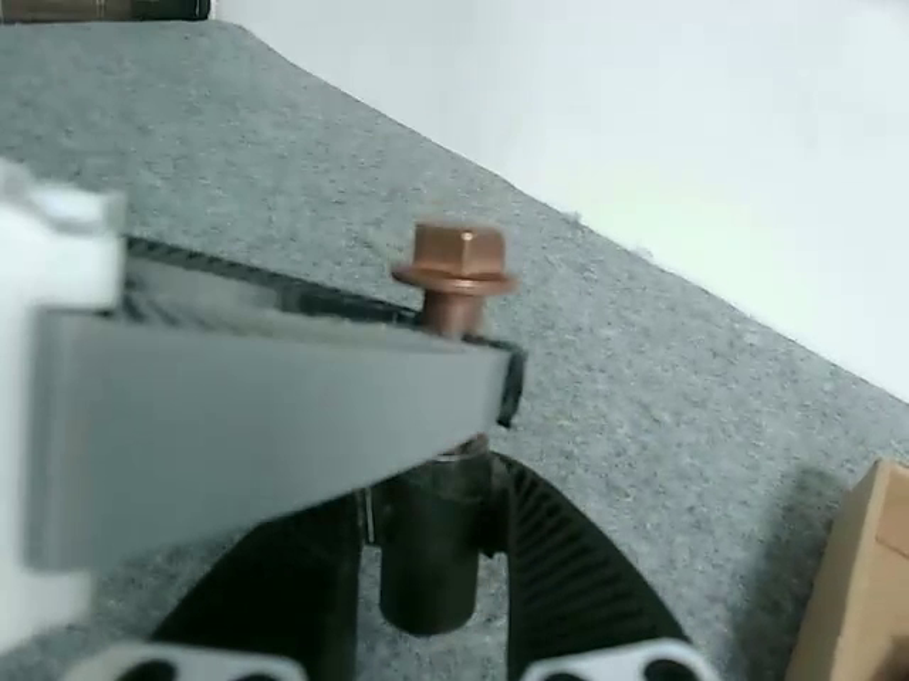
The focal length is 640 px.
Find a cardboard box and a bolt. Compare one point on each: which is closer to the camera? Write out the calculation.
Cardboard box: pixel (854, 637), depth ≈ 20.4 cm
Bolt: pixel (459, 258), depth ≈ 9.4 cm
Compare the depths: 9.4 < 20.4
Answer: bolt
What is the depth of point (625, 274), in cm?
45.4
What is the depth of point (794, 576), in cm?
27.3
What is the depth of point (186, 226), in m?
0.366
